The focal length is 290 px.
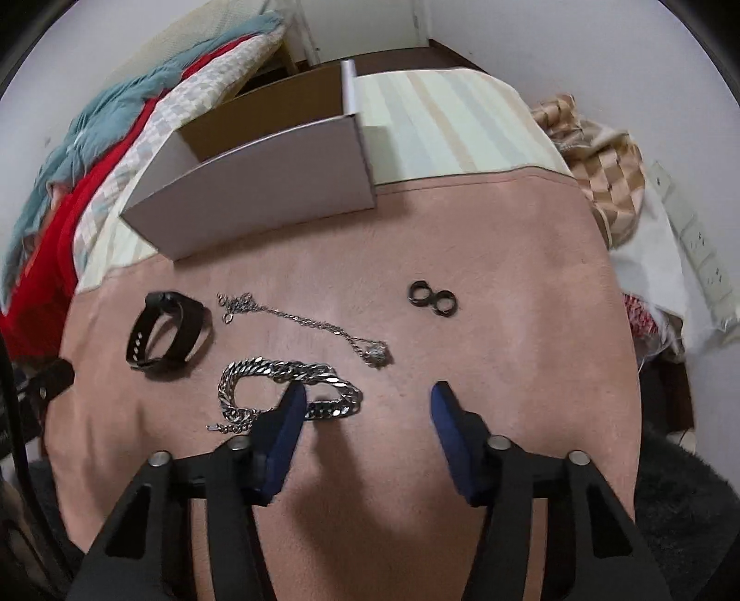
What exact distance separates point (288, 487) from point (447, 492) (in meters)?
0.077

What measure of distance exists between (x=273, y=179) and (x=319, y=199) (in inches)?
1.31

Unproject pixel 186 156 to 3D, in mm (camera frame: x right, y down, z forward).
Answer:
(-180, -157, 208)

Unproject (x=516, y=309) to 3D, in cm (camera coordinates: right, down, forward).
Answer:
(7.8, -0.2, 13.5)

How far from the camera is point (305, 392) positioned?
0.387ft

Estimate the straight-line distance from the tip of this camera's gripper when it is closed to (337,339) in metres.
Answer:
0.034

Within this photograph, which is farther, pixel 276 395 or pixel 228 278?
pixel 228 278

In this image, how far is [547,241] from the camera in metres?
0.148

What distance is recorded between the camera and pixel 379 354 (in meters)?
0.139

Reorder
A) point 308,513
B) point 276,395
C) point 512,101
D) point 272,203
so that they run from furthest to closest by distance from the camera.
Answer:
point 512,101
point 272,203
point 276,395
point 308,513

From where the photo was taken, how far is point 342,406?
0.132m

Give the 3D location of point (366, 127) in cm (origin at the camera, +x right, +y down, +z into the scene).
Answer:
(-0.2, -17.4, 22.5)

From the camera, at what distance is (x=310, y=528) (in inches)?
4.31

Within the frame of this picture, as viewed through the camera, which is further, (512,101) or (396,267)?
(512,101)

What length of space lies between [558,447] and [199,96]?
921 mm

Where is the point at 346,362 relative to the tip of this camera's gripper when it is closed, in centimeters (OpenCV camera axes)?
(-1.2, -1.2, 1.3)

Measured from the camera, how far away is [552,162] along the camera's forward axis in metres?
0.174

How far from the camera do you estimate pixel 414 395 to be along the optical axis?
129 mm

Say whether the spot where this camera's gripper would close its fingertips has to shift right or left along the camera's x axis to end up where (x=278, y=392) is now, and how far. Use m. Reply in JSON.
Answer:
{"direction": "left", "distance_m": 0.048}

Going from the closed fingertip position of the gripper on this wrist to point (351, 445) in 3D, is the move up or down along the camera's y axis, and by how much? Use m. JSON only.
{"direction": "down", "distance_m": 0.025}

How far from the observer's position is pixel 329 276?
0.164 meters

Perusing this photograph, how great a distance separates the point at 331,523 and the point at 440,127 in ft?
0.971

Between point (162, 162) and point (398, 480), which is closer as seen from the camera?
point (398, 480)

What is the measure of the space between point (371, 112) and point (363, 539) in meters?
0.340

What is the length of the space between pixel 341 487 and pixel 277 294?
4.48 inches

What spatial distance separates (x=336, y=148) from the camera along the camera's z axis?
5.27 inches

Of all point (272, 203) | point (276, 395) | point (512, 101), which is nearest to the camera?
point (276, 395)
